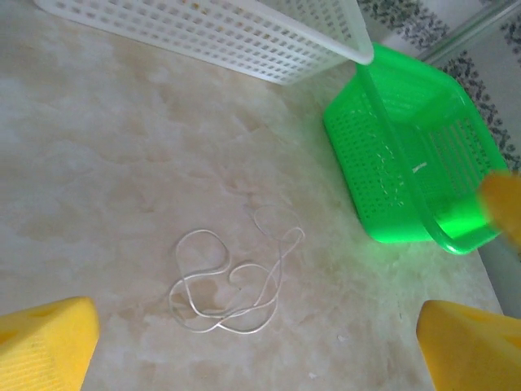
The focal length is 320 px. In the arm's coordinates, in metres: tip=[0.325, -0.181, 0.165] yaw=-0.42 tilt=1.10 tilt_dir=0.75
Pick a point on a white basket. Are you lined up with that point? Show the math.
White basket: at (278, 41)
Spot straight below the gripper: (112, 344)
Offset right in the image: about 0.069 m
Offset up in the image: about 0.258 m
Image right, in the arm's axes = (cos(yaw), sin(yaw)) = (cos(-0.42), sin(-0.42)) = (0.913, -0.408)
Image up, in the arm's axes = (-sin(yaw), cos(yaw)) = (0.408, 0.913)
Move = offset right * image right + offset up * image up = 0.069 * (0.913, -0.408) + 0.258 * (0.408, 0.913) = (0.168, 0.207) m
Goal = tip + move = (0.325, -0.181) + (0.168, 0.207) = (0.493, 0.026) m
Length of the move = sqrt(0.168^2 + 0.207^2) = 0.267 m
Lined up (within 0.02 m)? 0.267 >= 0.02, so no
